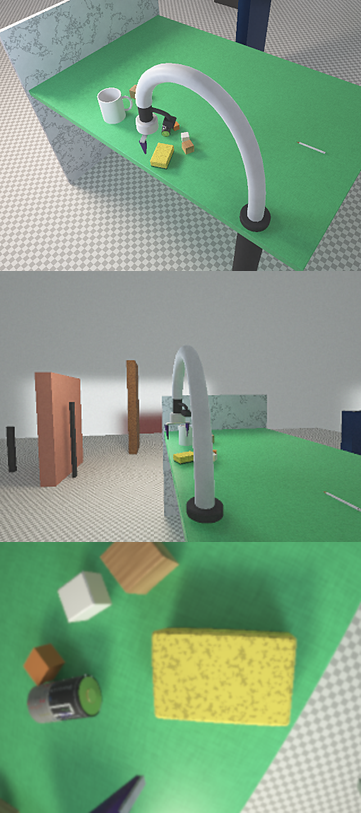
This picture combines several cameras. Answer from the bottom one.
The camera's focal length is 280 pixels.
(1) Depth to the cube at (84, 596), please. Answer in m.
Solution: The cube at (84, 596) lies at roughly 0.191 m from the camera.
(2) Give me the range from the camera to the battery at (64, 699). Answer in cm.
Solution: The battery at (64, 699) is at a depth of 20.9 cm.
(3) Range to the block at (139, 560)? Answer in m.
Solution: The range from the camera to the block at (139, 560) is 0.168 m.
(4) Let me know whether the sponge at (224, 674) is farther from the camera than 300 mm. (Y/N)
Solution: N.
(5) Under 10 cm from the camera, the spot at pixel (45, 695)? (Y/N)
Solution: N.
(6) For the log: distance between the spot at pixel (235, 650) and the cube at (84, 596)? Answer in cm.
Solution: A straight line from the spot at pixel (235, 650) to the cube at (84, 596) would be 11.3 cm long.
